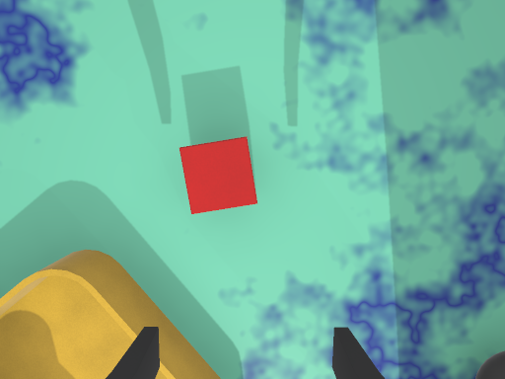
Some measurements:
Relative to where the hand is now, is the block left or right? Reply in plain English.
Going by the photo, left.
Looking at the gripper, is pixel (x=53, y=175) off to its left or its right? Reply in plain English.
Left, as far as I can tell.
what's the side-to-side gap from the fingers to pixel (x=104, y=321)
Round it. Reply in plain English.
Maybe 3 inches to the left.
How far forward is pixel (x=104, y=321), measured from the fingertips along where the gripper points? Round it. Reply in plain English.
Still 3 inches.
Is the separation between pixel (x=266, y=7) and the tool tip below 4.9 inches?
Nope
